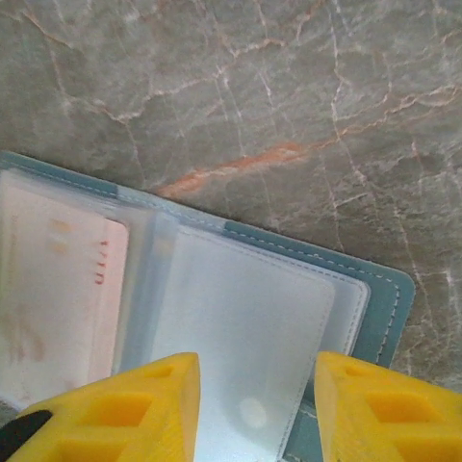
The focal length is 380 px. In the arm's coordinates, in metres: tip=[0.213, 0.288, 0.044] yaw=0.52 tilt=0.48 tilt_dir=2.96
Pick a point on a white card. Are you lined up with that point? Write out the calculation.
White card: pixel (61, 252)
Going straight down, the gripper lands at: (288, 329)
Error right in the picture ≈ -0.078 m
Error up in the picture ≈ 0.021 m
Picture right, in the arm's axes = (cos(yaw), sin(yaw)) = (cos(0.52), sin(0.52)) = (0.868, 0.497)
Picture up, in the arm's axes = (-sin(yaw), cos(yaw)) = (-0.497, 0.868)
Move = error right × picture right + error up × picture up = -0.078 × (0.868, 0.497) + 0.021 × (-0.497, 0.868) = (-0.078, -0.021) m
New position = tip + move = (0.213, 0.288) + (-0.078, -0.021) = (0.135, 0.267) m
Distance to move = √((-0.078)² + (-0.021)²) = 0.081 m
Lined up (within 0.02 m)? 0.081 ≥ 0.02, so no
